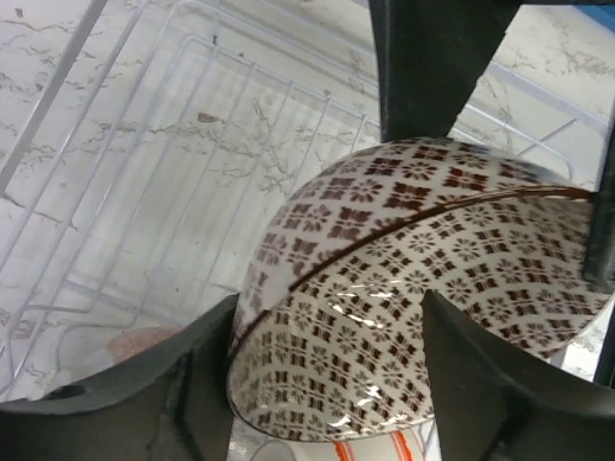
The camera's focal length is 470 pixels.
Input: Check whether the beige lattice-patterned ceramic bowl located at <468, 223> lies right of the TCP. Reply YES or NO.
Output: YES.
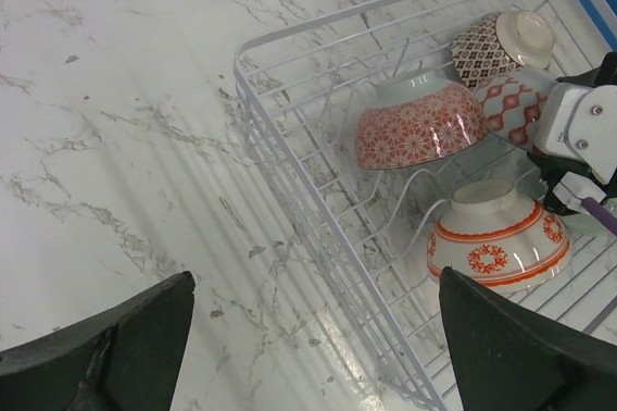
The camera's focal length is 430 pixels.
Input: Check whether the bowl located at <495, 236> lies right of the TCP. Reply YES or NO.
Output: YES.
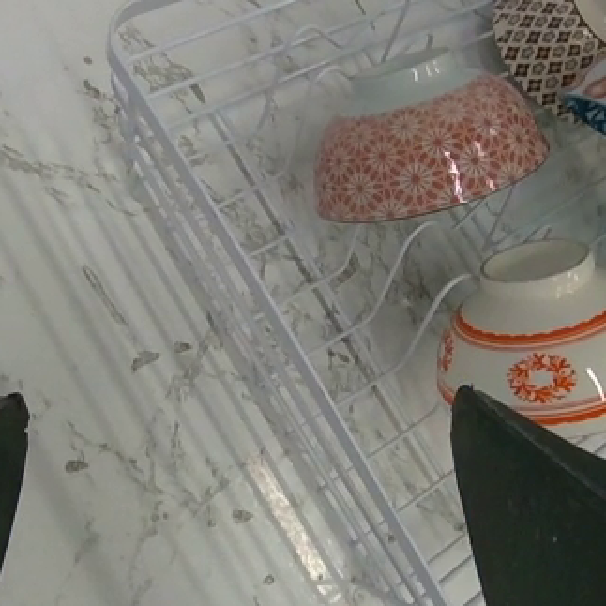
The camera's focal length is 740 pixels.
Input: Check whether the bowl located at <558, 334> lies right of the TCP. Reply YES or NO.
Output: YES.
